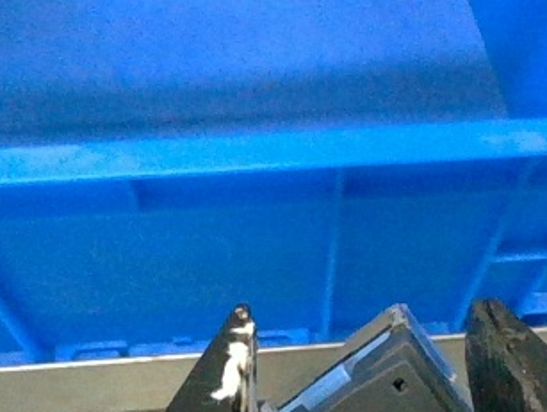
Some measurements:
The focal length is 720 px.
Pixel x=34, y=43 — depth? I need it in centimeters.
48.8 centimeters
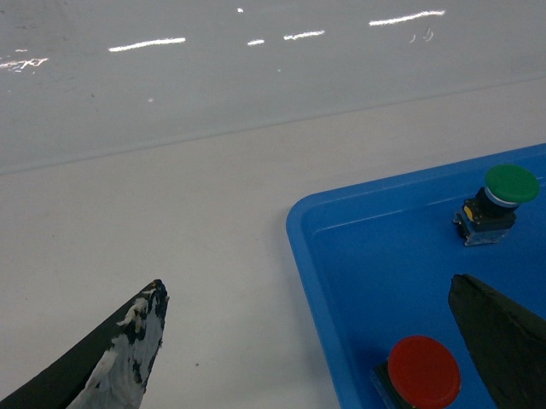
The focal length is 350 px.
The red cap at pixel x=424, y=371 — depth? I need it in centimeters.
18.7 centimeters
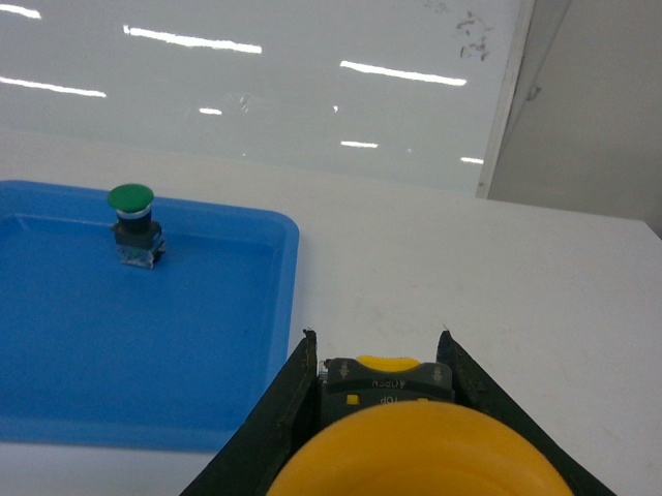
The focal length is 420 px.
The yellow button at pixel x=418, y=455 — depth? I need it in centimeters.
6.0 centimeters
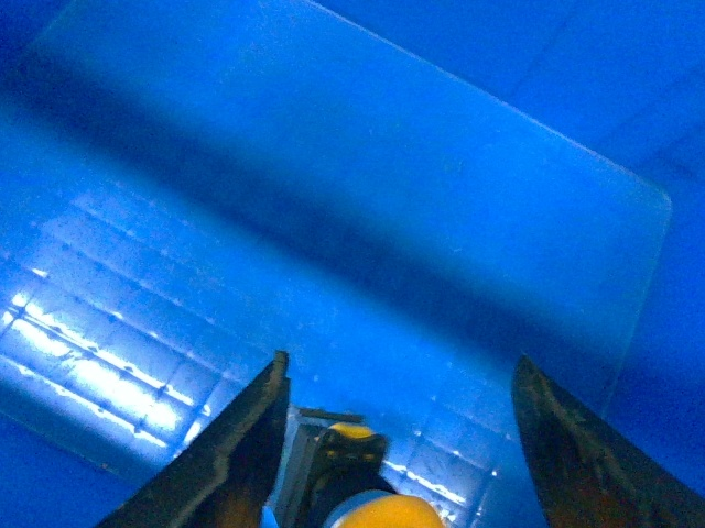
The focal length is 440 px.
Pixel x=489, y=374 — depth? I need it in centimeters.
24.9 centimeters
